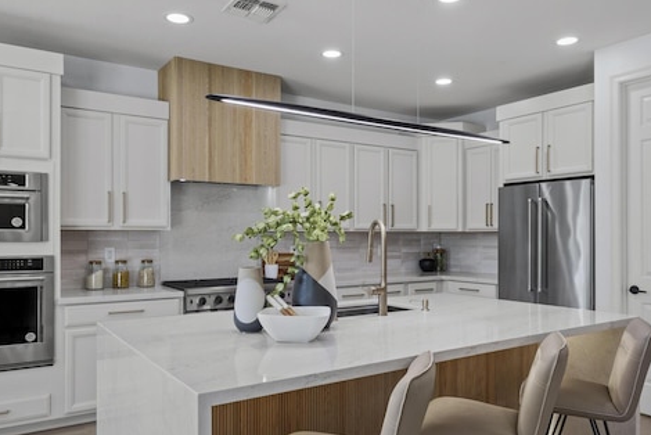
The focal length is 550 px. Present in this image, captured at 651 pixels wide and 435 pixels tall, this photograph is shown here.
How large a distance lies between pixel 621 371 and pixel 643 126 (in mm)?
2368

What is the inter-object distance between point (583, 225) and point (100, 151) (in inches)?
139

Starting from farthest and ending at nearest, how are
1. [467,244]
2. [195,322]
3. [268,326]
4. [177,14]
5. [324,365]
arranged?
[467,244], [177,14], [195,322], [268,326], [324,365]

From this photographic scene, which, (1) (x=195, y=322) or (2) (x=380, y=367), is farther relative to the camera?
(1) (x=195, y=322)

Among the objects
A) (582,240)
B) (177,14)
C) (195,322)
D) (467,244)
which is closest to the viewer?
(195,322)

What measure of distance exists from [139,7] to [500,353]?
281cm

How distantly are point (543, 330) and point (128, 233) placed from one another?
328 centimetres

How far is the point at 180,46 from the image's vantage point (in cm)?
390

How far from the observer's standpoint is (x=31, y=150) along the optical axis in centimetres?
350

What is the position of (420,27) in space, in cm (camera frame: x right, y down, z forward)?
(61, -121, 354)

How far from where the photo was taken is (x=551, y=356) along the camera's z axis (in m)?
1.56

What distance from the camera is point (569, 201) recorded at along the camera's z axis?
4.06 meters

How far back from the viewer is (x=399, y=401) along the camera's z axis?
1262mm

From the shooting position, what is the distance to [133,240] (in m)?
4.31

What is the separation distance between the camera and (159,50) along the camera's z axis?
400 cm

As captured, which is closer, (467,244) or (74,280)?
(74,280)

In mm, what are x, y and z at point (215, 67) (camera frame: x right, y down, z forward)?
(-843, -1148, 4277)

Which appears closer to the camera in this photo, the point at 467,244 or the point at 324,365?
the point at 324,365

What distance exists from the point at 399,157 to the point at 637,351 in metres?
3.77

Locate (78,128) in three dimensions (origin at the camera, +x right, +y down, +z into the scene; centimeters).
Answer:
(-171, -61, 386)

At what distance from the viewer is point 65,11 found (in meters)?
3.36

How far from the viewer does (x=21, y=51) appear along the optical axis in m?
3.50

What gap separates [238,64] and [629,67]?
280 centimetres
